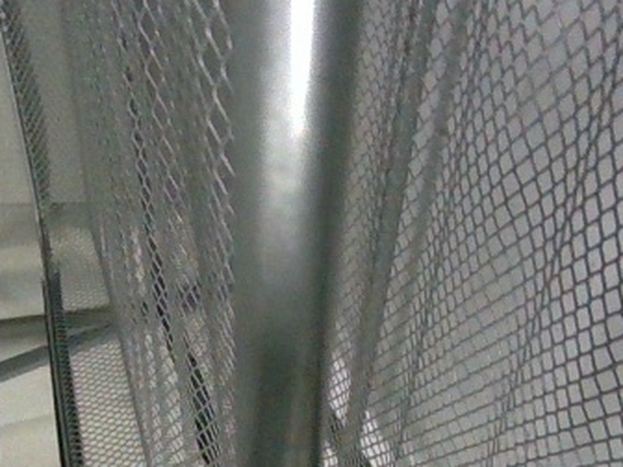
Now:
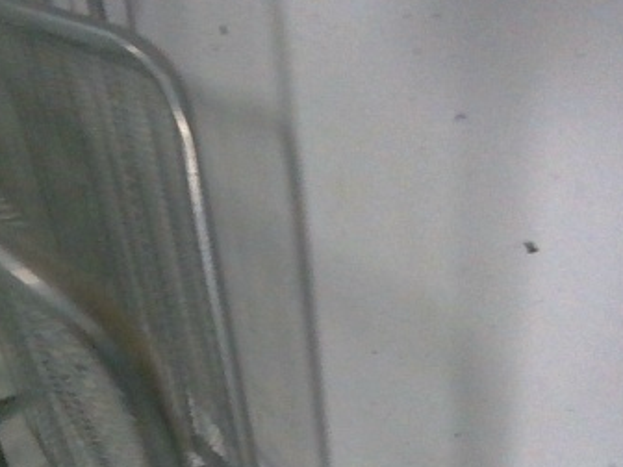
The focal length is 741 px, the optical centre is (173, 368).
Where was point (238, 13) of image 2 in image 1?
out of view
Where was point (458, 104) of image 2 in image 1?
out of view
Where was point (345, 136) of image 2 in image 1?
out of view
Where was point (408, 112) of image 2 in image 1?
out of view
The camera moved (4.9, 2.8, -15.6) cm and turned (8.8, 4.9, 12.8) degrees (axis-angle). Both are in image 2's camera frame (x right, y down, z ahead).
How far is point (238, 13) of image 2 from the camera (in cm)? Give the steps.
Same point in image 1: out of view, so can't triangulate
Estimated depth ≈ 20.4 cm
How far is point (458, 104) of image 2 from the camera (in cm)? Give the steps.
Same point in image 1: out of view, so can't triangulate
Estimated depth ≈ 14.4 cm
